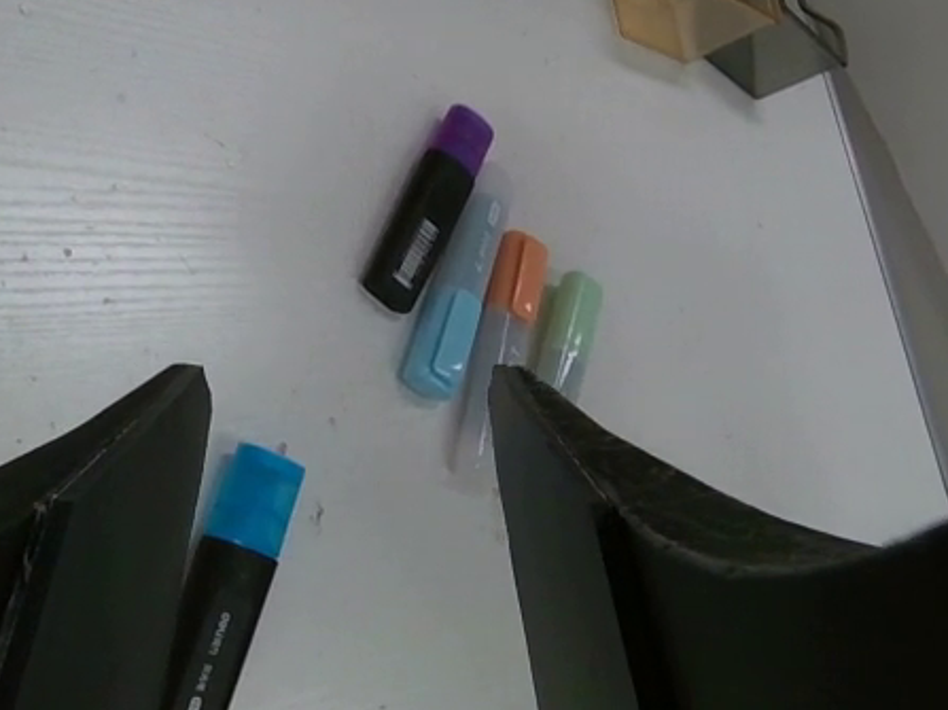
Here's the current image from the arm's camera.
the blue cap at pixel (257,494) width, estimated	2.4 cm
